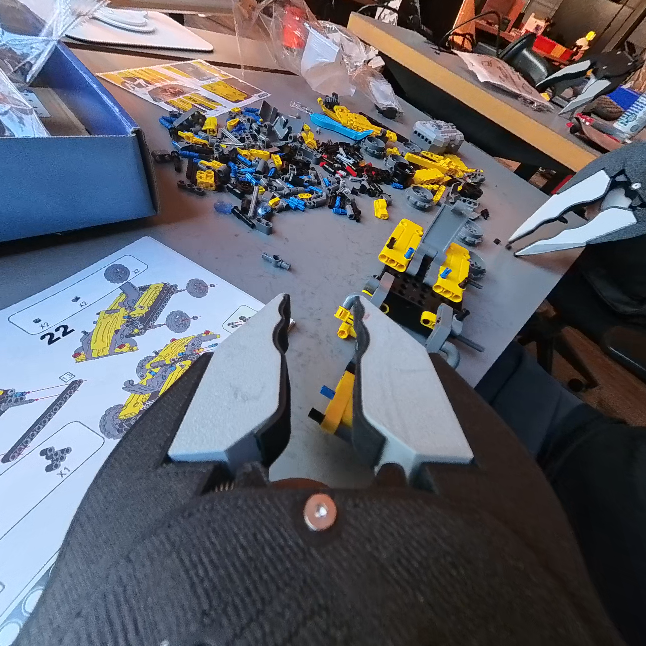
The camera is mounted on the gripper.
**Question:** So how far away from us is the spot at x=373, y=159 in this picture? Use a full sentence.
**Answer:** Looking through the camera, the spot at x=373, y=159 is about 39.6 centimeters away.

**Question:** What depth does the camera see the spot at x=224, y=209 at? Use a full sentence.
**Answer:** The estimated depth of the spot at x=224, y=209 from the camera is 23.7 centimeters.

**Question:** Which is closer: the spot at x=9, y=99, the spot at x=572, y=33? Use a full sentence.
**Answer:** From the camera's viewpoint, the closer of the spot at x=9, y=99 and the spot at x=572, y=33 is the spot at x=9, y=99.

**Question:** So how far away from us is the spot at x=641, y=99 in this picture? Use a full sentence.
**Answer:** The z-distance from the camera to the spot at x=641, y=99 is 70.9 centimeters.

**Question:** If I'm looking through this camera, how far away is the spot at x=530, y=435? Use a full sentence.
**Answer:** Relative to the camera, the spot at x=530, y=435 sits at a depth of 29.3 centimeters.

